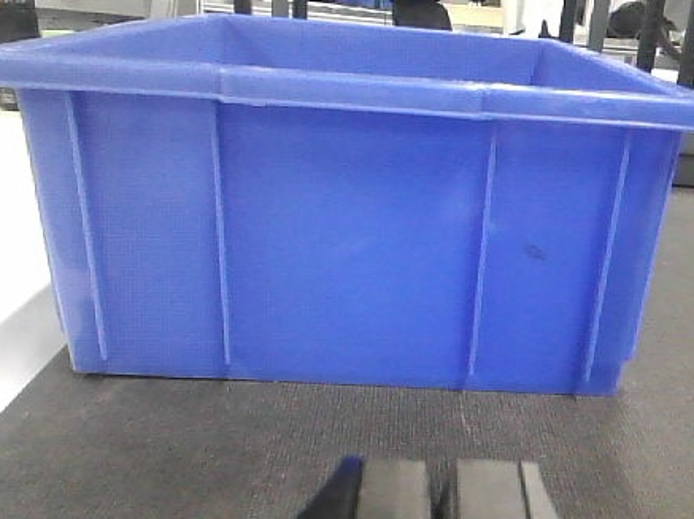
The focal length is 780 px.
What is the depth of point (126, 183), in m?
0.39
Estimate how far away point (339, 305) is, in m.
0.43
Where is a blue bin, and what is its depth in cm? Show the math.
Pixel: (345, 224)
Edge pixels: (36, 189), (664, 216)
Apparent size = √((664 − 36)² + (216 − 189)²) = 629 px
True size ≈ 32.1 cm
Distance from the camera = focal length × true size / apparent size = 780 × 32.1 / 629 = 39.8 cm
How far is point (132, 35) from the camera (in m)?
0.50
